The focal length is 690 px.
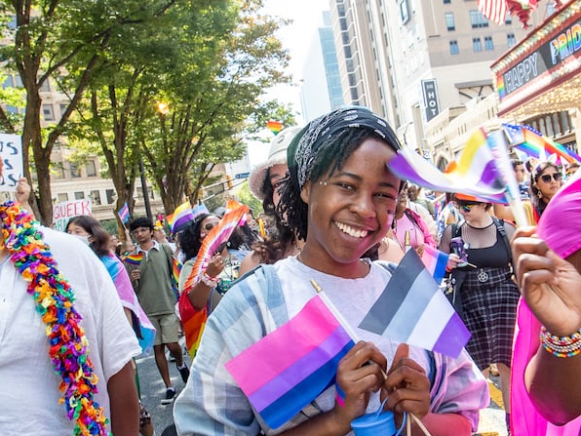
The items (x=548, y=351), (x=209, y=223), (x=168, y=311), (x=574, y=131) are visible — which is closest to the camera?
(x=548, y=351)

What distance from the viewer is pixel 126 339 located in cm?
248

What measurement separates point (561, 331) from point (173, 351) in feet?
25.4

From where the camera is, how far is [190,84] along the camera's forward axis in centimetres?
2017

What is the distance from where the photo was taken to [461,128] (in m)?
38.9

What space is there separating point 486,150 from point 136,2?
13356mm

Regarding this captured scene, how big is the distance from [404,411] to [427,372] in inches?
7.6

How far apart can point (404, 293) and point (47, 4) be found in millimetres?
14655

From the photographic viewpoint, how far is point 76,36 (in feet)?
46.3

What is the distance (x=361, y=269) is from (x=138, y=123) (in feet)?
79.6

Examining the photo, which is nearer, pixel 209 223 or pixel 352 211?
pixel 352 211

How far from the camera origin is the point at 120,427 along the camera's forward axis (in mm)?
2498

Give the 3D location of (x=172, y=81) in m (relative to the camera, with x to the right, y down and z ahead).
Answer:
(-3.26, -3.77, 19.42)

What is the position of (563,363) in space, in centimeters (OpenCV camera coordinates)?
(64, 34, 159)

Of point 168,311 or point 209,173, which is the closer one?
point 168,311

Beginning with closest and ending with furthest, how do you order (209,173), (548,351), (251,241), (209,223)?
(548,351)
(251,241)
(209,223)
(209,173)

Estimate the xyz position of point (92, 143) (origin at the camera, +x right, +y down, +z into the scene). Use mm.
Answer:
(-8118, -3028, 28907)

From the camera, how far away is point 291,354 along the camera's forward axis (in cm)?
156

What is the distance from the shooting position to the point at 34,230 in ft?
8.00

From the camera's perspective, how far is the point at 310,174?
1.78 meters

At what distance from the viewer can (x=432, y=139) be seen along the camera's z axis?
162 feet

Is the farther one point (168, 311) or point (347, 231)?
point (168, 311)

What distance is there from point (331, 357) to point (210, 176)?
50736 mm
